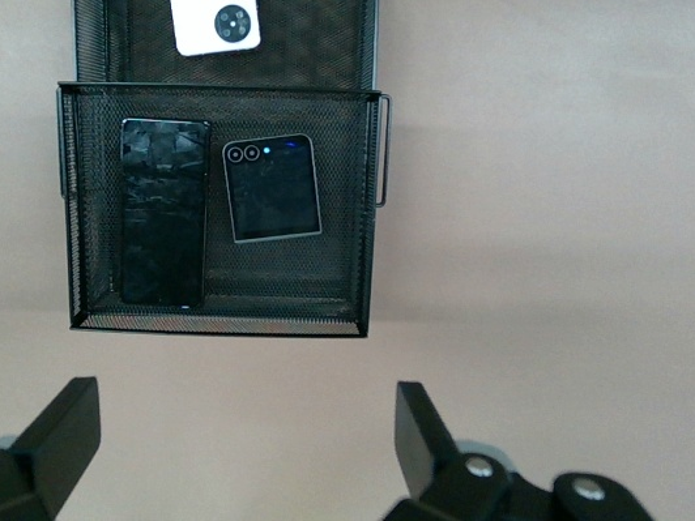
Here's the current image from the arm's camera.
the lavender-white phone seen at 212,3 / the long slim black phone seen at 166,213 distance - 19 centimeters
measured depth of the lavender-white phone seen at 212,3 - 44 centimeters
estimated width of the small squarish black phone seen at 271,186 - 7 centimeters
